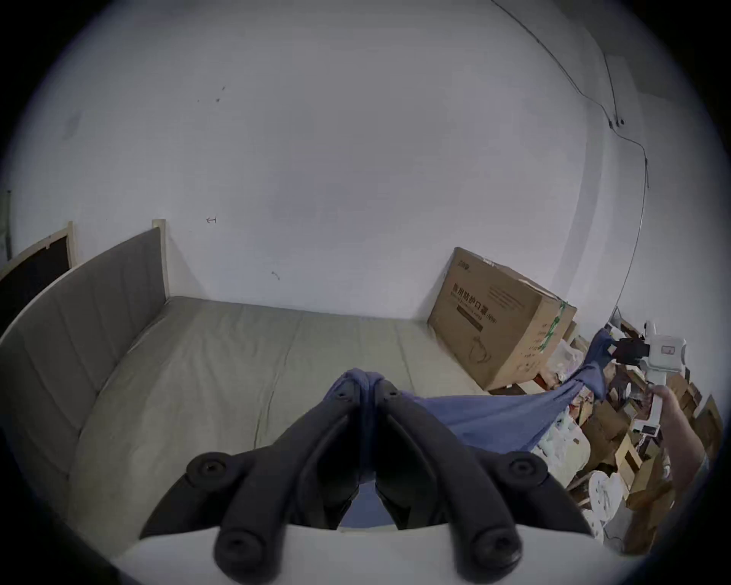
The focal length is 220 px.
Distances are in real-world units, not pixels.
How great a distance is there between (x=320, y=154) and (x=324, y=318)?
752 millimetres

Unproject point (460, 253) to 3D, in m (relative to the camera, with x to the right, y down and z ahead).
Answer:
(0.530, -0.228, 1.134)

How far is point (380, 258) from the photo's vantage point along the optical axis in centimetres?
105.6

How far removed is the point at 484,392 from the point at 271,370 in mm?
889

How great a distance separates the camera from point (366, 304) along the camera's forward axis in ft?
3.79

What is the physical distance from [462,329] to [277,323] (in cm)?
90.1

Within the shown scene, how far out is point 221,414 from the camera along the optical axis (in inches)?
17.53

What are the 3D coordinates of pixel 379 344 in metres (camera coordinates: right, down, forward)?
(0.060, 0.232, 0.975)

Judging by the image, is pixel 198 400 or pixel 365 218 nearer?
pixel 198 400

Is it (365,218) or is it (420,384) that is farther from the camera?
(365,218)

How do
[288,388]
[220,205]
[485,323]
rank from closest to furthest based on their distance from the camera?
[288,388] < [220,205] < [485,323]

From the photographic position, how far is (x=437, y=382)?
2.691ft

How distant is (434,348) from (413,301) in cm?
30.7

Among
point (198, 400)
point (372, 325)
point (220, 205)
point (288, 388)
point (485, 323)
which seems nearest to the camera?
point (198, 400)

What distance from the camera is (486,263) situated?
37.27 inches

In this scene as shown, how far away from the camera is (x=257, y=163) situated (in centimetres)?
71.4

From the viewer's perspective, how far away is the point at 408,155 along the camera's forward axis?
0.85m

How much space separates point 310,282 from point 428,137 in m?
0.90

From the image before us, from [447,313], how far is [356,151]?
955 millimetres

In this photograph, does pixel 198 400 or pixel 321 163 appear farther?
pixel 321 163

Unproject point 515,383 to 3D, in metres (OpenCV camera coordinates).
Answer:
(0.786, 0.475, 0.901)

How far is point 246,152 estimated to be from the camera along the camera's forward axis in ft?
2.21

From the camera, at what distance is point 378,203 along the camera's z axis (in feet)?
3.04
